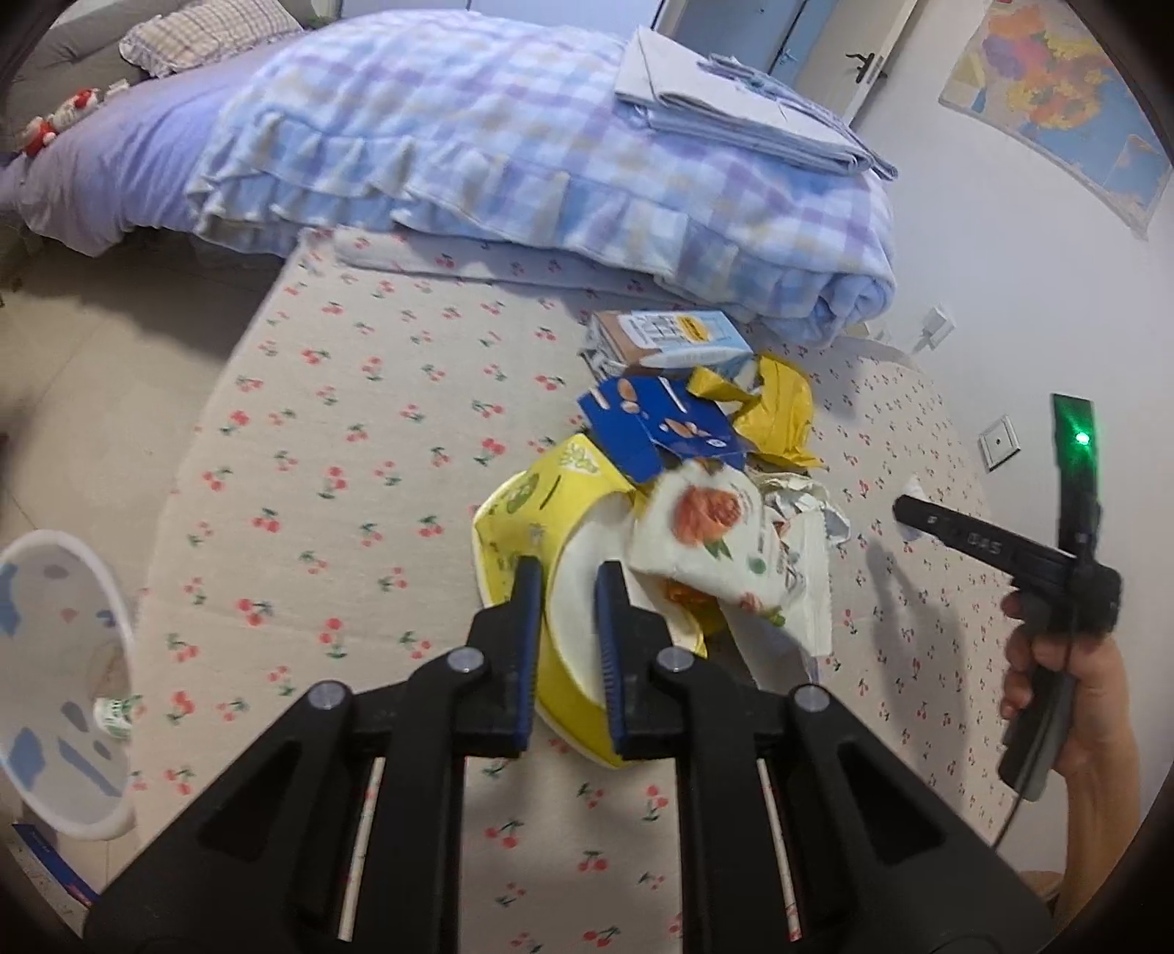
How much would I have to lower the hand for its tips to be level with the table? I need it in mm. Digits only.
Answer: 81
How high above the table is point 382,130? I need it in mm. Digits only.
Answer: 86
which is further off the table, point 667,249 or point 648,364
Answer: point 667,249
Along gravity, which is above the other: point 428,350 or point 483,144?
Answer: point 483,144
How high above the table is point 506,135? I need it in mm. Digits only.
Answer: 102
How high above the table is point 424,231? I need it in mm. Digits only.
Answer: 24
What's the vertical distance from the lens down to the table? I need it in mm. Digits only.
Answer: 205
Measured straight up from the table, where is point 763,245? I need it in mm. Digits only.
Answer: 93
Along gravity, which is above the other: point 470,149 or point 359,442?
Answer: point 470,149
